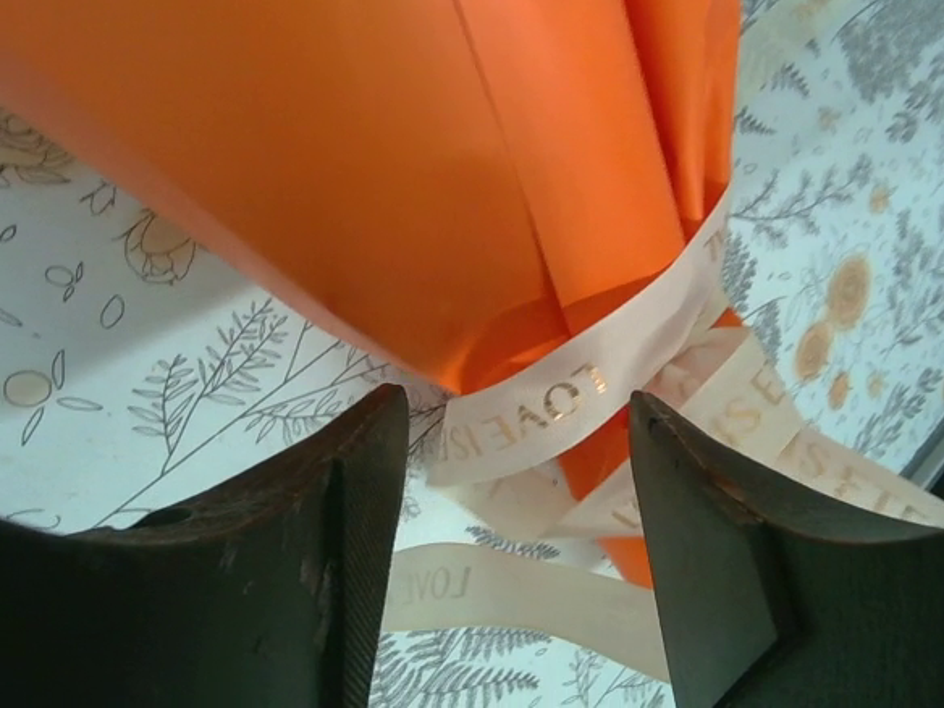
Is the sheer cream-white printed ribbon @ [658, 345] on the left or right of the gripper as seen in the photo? Looks like right.
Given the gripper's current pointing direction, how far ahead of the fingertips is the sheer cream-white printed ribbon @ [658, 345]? Around 2.5 centimetres to go.
